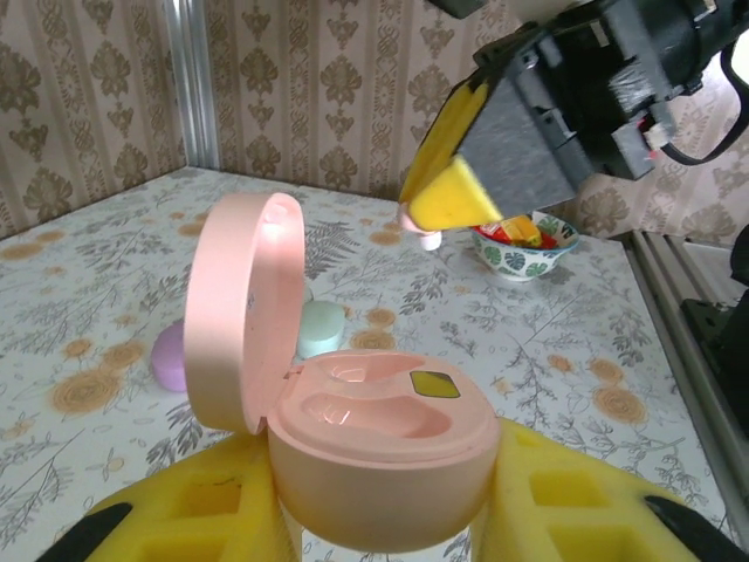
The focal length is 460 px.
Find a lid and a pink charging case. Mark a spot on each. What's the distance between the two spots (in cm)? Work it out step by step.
Lid: at (246, 289), depth ≈ 5.9 cm
Pink charging case: at (383, 438), depth ≈ 6.5 cm
Offset across the image ≈ 2.8 cm
Depth offset = 6.5 - 5.9 = 0.6 cm
Distance = sqrt(offset across the image^2 + depth offset^2) = sqrt(2.8^2 + 0.6^2) = 2.9 cm
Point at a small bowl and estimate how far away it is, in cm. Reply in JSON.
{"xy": [516, 264], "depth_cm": 47.9}
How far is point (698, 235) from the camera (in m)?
0.651
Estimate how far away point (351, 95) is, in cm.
70.5
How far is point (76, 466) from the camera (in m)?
0.275
